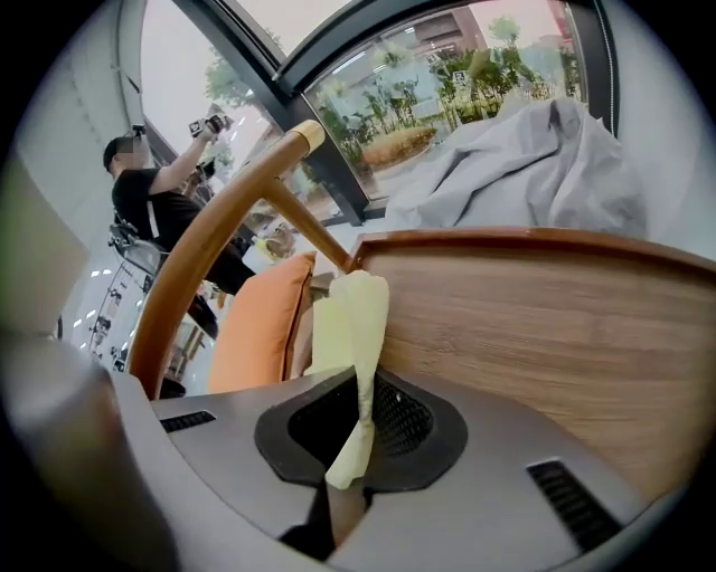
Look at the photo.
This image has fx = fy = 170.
**Question:** Would you say pixel (517, 343) lies more than 6 inches from where the camera is? Return a boolean.
**Answer:** False

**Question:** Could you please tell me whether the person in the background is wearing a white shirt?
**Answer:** No, the person in the background is wearing a black shirt.

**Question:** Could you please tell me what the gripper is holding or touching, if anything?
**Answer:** The gripper is holding a thin, pale yellow piece of material that looks like a cloth.

**Question:** Can you see whether the cloth at (356, 325) or pixel (257, 333) is farther from the camera?
**Answer:** That would be pixel (257, 333).

**Question:** How far back from the lens is pixel (328, 187)?
**Answer:** It's 25.3 inches away.

**Question:** Estimate depth: pixel (341, 248).
**Answer:** Depth: 6.8 inches.

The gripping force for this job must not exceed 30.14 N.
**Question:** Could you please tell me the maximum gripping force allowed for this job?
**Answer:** 30.14 N

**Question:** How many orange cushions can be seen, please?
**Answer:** One orange cushion.

